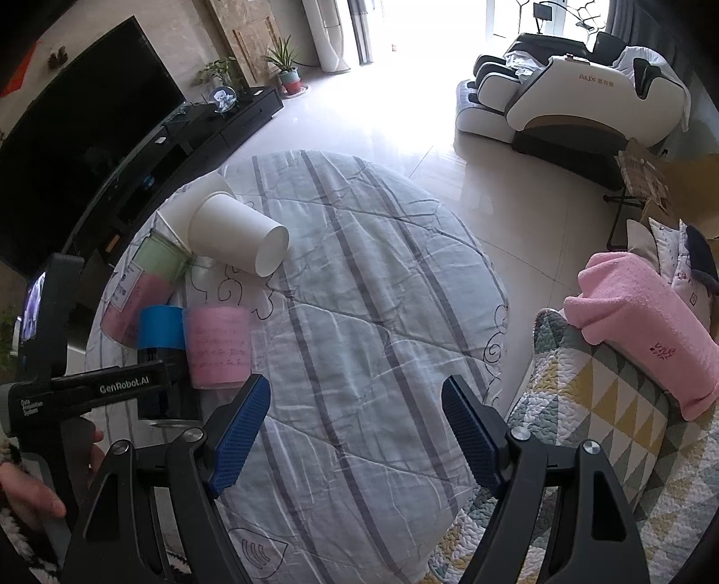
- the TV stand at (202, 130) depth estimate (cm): 128.5
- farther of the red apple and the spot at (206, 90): Not in frame
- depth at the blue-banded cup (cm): 21.1
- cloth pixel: (360, 315)
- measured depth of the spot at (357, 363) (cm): 22.8
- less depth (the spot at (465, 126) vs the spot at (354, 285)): spot at (354, 285)
